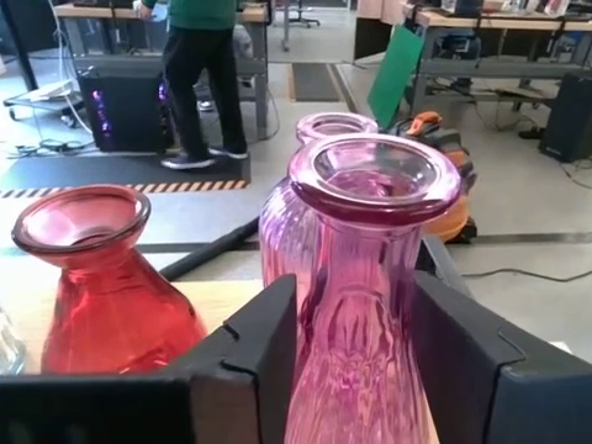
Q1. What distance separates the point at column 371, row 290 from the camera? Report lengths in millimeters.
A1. I'd estimate 96 mm.

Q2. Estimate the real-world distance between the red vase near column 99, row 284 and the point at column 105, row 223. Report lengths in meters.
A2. approx 0.022 m

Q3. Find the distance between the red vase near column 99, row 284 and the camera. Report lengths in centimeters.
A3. Its depth is about 14.7 cm.

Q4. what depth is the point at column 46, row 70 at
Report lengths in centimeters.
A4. Around 345.8 cm.

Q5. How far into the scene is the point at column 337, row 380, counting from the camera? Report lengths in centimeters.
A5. Estimated at 10.6 cm.

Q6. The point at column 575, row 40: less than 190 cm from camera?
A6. Nope

